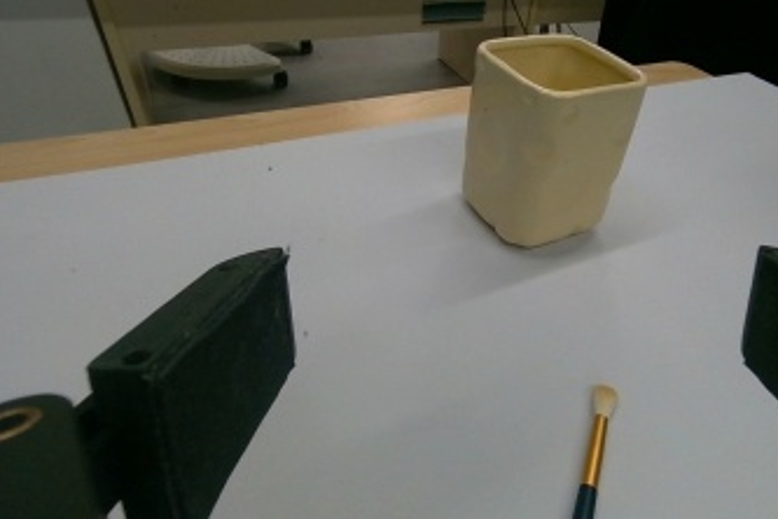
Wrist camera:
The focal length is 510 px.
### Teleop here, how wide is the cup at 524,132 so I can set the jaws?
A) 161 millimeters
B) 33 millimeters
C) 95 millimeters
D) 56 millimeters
C) 95 millimeters

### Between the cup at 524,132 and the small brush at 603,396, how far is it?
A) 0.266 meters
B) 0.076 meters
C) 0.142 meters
C) 0.142 meters

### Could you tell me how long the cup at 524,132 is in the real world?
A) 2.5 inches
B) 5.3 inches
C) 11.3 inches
B) 5.3 inches

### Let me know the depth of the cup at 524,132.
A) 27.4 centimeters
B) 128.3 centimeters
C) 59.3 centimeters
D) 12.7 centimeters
A) 27.4 centimeters

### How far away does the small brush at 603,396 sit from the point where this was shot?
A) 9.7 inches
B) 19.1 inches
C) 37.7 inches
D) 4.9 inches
A) 9.7 inches

